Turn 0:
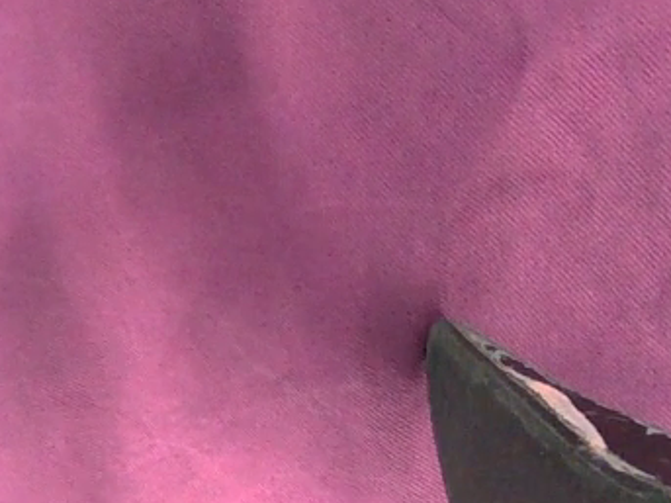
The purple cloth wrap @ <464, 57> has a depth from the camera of 136mm.
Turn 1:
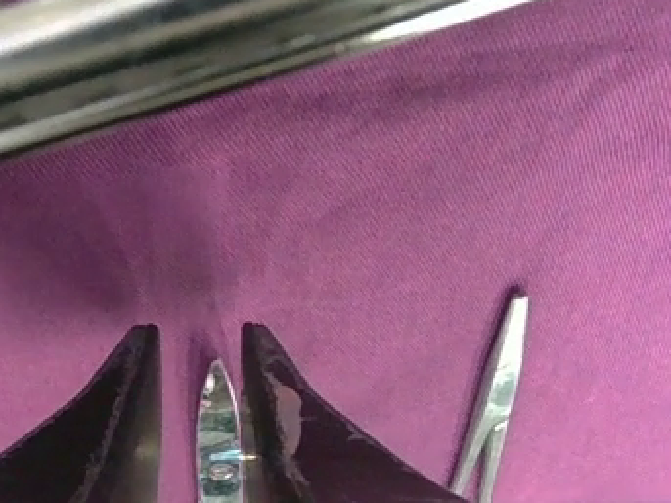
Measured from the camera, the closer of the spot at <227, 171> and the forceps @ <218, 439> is the spot at <227, 171>.
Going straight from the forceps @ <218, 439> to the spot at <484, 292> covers 65mm.
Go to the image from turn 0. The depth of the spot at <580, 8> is 132mm.
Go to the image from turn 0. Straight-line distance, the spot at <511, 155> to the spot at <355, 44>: 31mm.
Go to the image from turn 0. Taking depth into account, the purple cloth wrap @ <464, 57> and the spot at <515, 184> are 22mm apart.
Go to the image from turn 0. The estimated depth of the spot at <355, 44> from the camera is 138mm.
